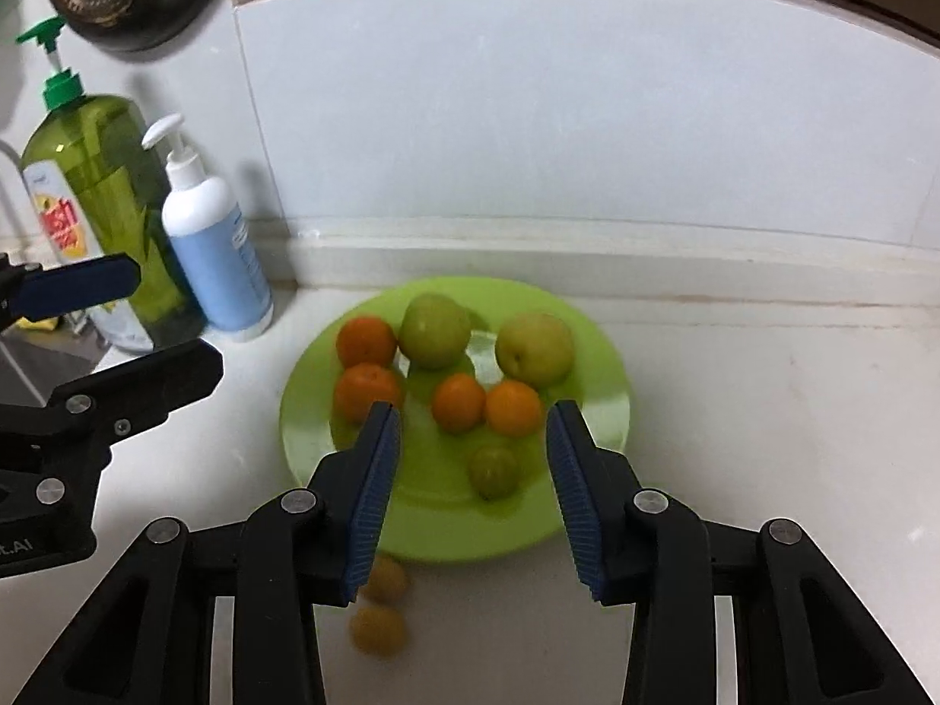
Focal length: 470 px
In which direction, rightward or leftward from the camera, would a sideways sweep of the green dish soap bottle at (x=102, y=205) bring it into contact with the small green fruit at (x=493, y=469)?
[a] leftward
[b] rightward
b
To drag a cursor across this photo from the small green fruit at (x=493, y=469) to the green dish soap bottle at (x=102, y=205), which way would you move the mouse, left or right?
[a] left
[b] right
a
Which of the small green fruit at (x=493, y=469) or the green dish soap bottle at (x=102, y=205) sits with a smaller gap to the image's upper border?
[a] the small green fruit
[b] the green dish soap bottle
b
